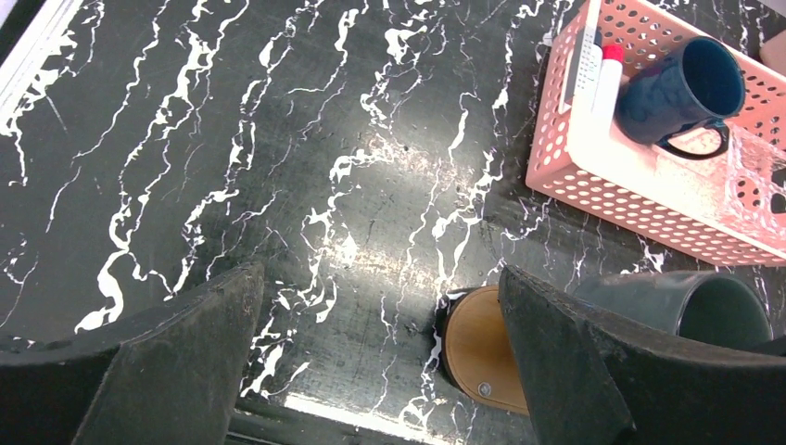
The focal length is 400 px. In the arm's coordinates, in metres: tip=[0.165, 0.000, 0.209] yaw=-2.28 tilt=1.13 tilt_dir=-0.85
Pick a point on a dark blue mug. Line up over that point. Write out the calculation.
Dark blue mug: at (683, 93)
Going straight down, the gripper lands at: (315, 299)
Offset right in the image ≈ 0.336 m
Offset up in the image ≈ 0.195 m
Image right, in the arm's axes = (cos(yaw), sin(yaw)) = (cos(-2.28), sin(-2.28)) = (-0.651, -0.759)
Image up, in the arm's axes = (-sin(yaw), cos(yaw)) = (0.759, -0.651)
Move = offset right × image right + offset up × image up = 0.336 × (-0.651, -0.759) + 0.195 × (0.759, -0.651) = (-0.071, -0.382) m
Target = tip + move = (0.165, 0.000) + (-0.071, -0.382) = (0.094, -0.382) m
Distance to move = √((-0.071)² + (-0.382)²) = 0.389 m
Lined up before the move (within 0.02 m)? 0.389 ≥ 0.02, so no
